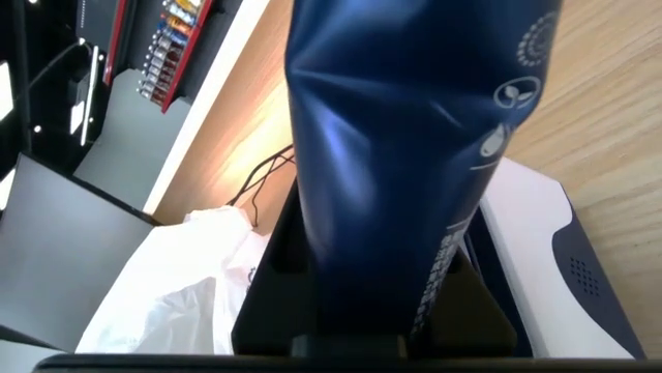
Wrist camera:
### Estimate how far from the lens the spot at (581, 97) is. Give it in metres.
approximately 0.191 m

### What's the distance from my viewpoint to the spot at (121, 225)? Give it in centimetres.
approximately 65.1 cm

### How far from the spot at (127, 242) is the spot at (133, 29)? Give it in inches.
approximately 67.6 in

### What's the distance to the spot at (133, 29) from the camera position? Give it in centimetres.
approximately 189.0 cm

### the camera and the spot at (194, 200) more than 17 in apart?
yes

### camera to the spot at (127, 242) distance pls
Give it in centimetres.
approximately 67.7 cm

